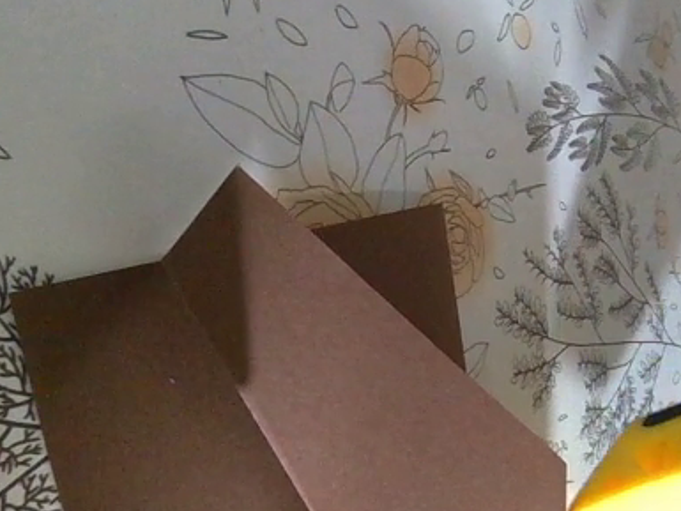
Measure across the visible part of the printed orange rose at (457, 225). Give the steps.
True size ≈ 2.4 cm
Endpoints: (441, 186), (478, 276)
Size in the image = √((478 - 441)² + (276 - 186)²) = 97 px
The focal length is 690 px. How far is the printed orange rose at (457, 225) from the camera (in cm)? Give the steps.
Depth = focal length · true size / size in the image = 690 · 2.4 / 97 = 17.1 cm
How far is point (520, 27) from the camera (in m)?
0.182
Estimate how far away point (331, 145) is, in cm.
13.6
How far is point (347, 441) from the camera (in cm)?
12.0
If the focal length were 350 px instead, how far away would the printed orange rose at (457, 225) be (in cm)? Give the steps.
Depth = focal length · true size / size in the image = 350 · 2.4 / 97 = 8.7 cm
